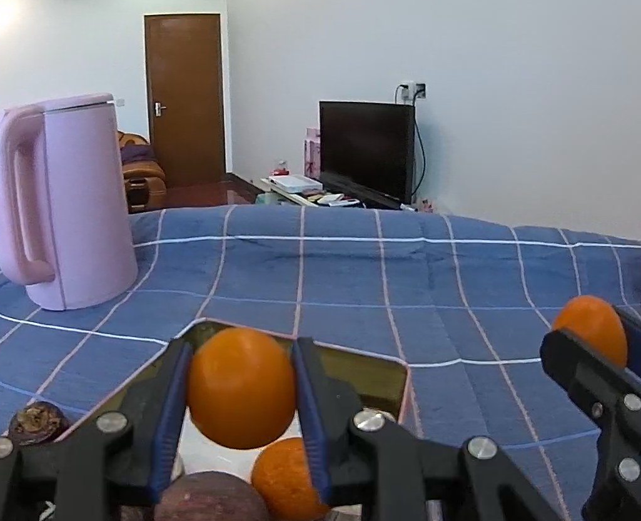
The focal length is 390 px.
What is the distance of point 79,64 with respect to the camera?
304.8 cm

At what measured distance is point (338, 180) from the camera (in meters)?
2.104

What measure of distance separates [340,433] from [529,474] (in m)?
0.196

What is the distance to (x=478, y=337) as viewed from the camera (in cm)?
33.1

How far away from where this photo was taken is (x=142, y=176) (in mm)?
2926

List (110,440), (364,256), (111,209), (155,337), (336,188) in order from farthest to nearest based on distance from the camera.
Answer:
(336,188)
(364,256)
(111,209)
(155,337)
(110,440)

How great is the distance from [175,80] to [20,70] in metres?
1.774

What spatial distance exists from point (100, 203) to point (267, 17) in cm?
321.1

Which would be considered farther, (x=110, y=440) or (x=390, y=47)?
(x=390, y=47)

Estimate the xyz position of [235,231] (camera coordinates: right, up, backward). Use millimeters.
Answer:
(-98, 33, -434)

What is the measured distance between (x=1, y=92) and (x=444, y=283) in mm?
4466

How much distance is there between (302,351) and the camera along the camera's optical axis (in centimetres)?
11.1

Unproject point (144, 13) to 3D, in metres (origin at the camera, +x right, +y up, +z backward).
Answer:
(-1.778, 2.736, -3.218)

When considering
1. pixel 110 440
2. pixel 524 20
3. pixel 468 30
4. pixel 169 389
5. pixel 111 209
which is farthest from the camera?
pixel 468 30

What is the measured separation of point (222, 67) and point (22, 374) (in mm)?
4421

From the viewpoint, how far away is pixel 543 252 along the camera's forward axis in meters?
0.422

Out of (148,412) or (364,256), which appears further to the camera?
(364,256)

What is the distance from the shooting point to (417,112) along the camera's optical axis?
1.683 m

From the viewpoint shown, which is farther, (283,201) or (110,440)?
(283,201)

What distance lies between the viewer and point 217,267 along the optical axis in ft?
1.366

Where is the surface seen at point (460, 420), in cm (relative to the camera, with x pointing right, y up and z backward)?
(10.1, -10.8, -23.5)

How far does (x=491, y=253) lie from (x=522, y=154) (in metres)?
1.058

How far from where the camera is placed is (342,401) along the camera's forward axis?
8.9 cm
